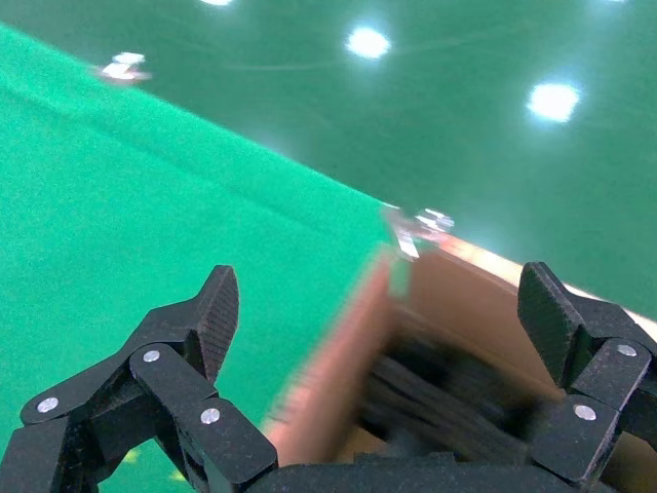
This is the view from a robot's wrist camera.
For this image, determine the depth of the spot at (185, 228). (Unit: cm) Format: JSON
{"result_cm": 53.2}

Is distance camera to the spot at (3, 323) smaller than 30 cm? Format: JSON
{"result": false}

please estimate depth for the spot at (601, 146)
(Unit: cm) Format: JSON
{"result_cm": 49.8}

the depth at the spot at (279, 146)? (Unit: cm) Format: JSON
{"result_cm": 55.6}

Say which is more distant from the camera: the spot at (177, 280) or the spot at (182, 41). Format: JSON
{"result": "spot at (182, 41)"}

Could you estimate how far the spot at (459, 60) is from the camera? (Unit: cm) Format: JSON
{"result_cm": 56.5}

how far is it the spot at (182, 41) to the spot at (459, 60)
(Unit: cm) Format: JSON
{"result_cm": 38.6}

